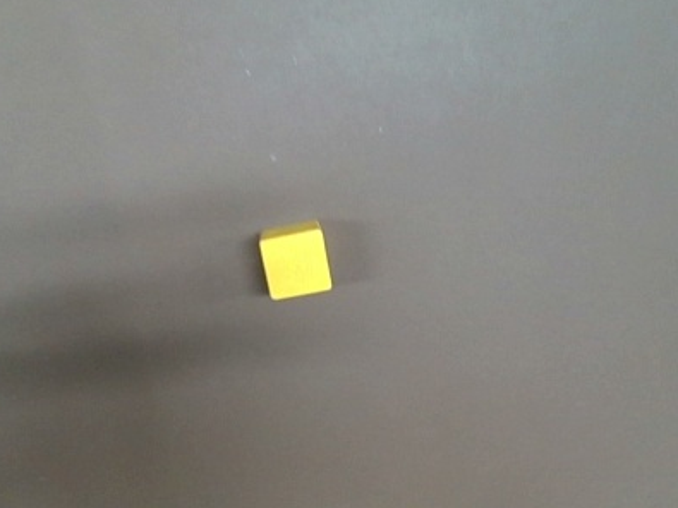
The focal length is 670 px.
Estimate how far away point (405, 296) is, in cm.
58.0
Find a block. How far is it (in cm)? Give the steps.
Location: (294, 249)
Edges: (288, 225), (302, 294)
Apparent size = √((302 − 288)² + (294 − 225)²) = 70 px
True size ≈ 5.7 cm
Distance = focal length × true size ÷ apparent size = 670 × 5.7 ÷ 70 = 54.6 cm
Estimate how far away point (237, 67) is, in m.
0.52
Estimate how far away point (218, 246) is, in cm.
56.9
